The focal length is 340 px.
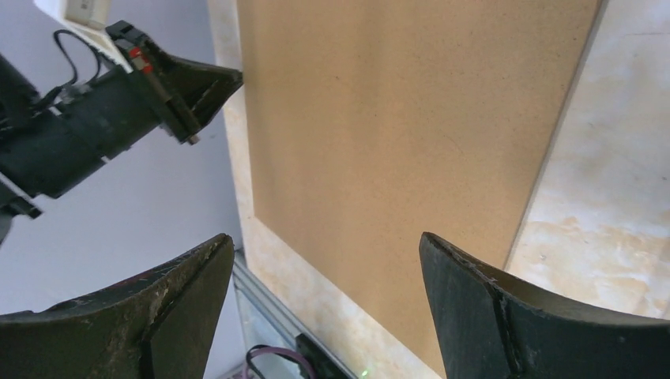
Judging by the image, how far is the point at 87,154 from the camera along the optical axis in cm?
26.9

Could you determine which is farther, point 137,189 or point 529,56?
point 137,189

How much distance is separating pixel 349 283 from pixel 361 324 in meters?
0.04

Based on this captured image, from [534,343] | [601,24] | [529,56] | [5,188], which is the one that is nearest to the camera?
[534,343]

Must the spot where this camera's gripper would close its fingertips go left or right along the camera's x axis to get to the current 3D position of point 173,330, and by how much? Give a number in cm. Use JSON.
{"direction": "left", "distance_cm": 4.0}

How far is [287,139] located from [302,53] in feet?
0.29

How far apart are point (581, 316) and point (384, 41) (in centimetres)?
19.4

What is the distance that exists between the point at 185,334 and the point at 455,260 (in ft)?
0.28

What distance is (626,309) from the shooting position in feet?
0.52

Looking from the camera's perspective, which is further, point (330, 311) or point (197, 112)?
point (330, 311)

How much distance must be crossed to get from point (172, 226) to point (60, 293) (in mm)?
159

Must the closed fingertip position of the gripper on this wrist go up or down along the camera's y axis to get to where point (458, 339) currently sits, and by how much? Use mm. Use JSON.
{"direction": "down", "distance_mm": 25}

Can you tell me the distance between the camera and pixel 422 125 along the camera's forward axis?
0.702ft

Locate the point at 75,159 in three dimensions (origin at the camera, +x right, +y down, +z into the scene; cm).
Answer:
(-20.4, -2.5, 26.5)

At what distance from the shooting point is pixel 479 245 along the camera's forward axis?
0.682ft

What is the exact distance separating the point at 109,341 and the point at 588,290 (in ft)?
0.66

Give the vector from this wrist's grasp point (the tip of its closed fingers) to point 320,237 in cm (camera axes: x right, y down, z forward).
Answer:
(-1.1, 2.6, 19.9)

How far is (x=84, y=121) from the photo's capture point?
26.2 cm

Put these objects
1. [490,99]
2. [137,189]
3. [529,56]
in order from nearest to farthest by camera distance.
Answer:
[529,56]
[490,99]
[137,189]

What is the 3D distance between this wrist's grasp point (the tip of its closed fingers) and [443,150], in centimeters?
10.2

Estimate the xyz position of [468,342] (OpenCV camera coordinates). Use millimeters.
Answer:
(38, 43, 98)

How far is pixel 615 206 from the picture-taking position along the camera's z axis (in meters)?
0.15

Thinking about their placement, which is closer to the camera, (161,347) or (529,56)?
(161,347)

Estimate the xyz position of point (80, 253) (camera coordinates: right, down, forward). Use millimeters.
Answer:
(-337, 82, 447)

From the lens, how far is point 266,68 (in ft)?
1.08

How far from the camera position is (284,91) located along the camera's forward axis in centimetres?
31.7

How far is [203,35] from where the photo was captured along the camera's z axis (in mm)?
458
